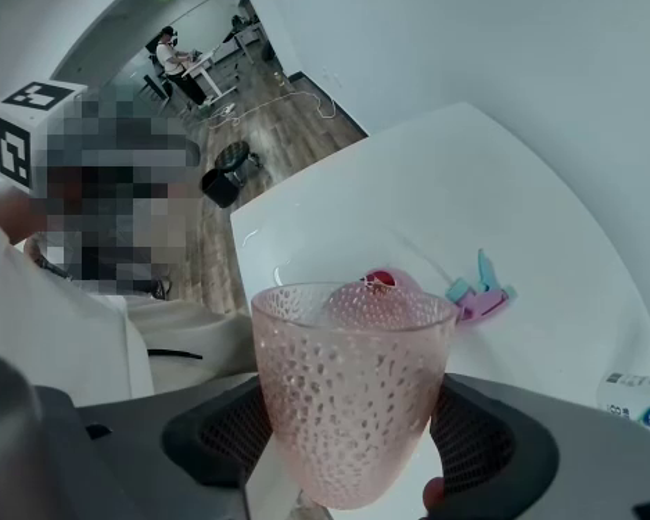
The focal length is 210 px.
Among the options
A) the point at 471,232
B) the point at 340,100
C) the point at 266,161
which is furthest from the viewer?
the point at 266,161

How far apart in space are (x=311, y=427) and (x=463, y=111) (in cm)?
58.6

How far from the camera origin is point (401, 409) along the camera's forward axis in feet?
0.18

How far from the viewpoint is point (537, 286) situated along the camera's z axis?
20.3 cm

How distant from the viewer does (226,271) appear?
1.47 meters

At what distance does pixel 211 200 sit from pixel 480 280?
214.3 cm

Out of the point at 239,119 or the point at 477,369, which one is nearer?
the point at 477,369

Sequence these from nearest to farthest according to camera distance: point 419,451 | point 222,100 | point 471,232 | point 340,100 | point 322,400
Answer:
point 322,400 < point 419,451 < point 471,232 < point 340,100 < point 222,100

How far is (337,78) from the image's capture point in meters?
1.31

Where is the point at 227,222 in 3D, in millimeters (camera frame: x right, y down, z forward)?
(-785, -304, 1655)

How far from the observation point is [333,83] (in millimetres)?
1493

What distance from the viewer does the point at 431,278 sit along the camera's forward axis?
264 millimetres

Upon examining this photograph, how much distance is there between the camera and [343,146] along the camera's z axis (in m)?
1.56

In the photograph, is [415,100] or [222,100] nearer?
[415,100]

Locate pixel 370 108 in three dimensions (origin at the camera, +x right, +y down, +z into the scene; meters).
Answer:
(0.242, -0.883, 1.070)

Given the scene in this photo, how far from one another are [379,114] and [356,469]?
1.32 meters

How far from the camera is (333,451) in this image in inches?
2.29

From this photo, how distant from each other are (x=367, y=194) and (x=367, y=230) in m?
0.07

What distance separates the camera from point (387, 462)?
2.34 inches

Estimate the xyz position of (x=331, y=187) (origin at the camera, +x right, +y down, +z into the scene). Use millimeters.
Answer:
(11, -135, 386)

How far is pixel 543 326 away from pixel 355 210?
33.3 centimetres

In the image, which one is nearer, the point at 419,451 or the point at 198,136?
the point at 419,451

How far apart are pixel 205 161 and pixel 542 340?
293.3cm
